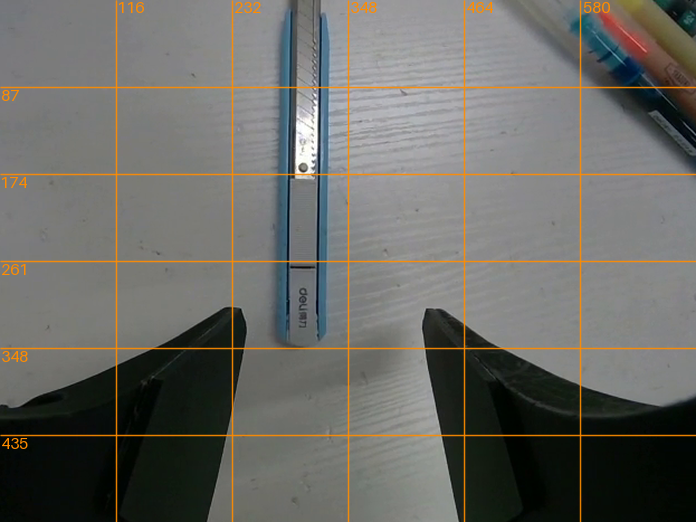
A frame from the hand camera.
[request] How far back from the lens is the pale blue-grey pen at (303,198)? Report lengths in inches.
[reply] 6.7
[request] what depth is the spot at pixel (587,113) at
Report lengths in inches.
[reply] 7.5
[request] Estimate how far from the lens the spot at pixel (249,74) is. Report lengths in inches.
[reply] 6.6
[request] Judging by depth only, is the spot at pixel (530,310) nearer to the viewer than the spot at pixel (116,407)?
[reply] no
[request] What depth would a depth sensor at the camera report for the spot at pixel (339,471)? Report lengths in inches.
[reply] 7.0
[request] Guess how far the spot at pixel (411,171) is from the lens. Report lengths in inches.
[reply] 7.0
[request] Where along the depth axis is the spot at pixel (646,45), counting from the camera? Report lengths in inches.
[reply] 7.2
